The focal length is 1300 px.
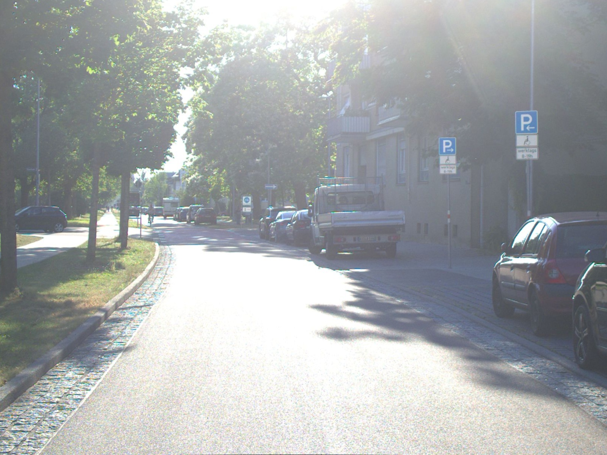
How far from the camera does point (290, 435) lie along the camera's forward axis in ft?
30.7

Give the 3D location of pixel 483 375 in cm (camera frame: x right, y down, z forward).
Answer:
(174, 142, 1256)

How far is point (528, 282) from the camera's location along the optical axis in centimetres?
1618

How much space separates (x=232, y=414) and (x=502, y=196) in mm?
34057

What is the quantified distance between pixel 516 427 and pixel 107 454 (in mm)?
3114

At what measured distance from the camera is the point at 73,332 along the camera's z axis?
51.4 ft

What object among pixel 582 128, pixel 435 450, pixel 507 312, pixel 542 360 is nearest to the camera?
pixel 435 450

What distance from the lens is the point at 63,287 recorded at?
23.3 meters

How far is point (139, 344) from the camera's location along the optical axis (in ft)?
49.8

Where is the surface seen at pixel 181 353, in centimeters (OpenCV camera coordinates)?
(-134, 137, 1422)

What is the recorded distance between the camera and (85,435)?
952cm

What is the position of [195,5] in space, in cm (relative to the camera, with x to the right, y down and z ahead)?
(-240, -491, 2890)

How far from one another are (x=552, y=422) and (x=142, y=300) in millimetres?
11914

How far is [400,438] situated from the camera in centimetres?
923

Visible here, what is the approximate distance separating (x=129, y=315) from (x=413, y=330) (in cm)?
430

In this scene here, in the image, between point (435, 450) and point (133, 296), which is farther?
point (133, 296)

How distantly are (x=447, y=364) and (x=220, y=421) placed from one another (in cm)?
395

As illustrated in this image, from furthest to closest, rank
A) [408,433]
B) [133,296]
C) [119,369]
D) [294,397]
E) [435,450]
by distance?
[133,296], [119,369], [294,397], [408,433], [435,450]

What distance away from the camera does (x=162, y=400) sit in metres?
10.9

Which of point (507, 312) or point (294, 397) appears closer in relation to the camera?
point (294, 397)

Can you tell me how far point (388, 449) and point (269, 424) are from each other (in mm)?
1363

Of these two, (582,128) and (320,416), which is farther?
(582,128)

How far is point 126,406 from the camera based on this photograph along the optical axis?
10.8 meters
